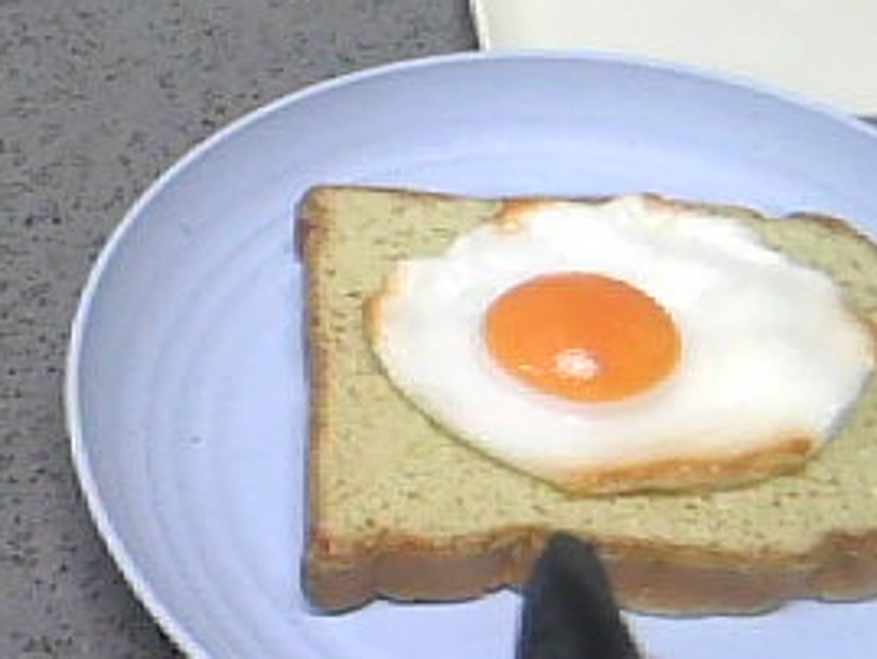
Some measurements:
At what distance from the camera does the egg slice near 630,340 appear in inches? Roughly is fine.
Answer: 13
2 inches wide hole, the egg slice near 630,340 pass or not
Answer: Nope
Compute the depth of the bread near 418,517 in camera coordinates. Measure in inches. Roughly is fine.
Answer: 13
